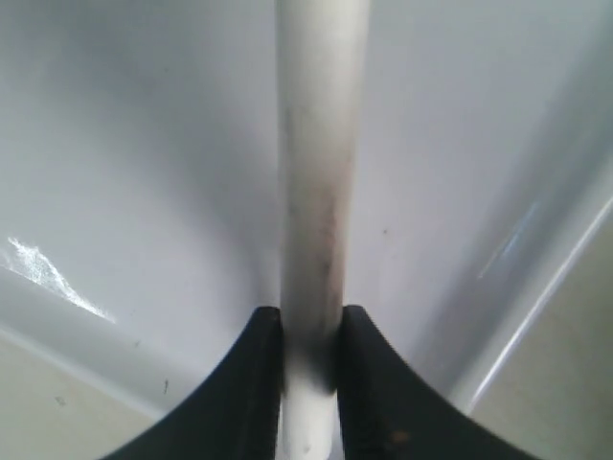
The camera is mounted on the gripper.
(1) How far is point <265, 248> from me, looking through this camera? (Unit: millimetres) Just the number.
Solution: 138
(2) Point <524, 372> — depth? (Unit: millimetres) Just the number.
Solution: 128
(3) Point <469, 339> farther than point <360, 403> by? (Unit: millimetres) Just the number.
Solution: 48
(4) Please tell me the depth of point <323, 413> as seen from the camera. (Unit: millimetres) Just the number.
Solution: 115
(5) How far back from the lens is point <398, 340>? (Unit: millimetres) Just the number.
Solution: 135
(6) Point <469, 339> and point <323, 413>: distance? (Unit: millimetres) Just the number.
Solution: 45
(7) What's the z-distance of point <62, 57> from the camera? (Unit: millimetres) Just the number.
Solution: 135
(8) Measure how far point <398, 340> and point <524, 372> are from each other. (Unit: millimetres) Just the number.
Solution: 34
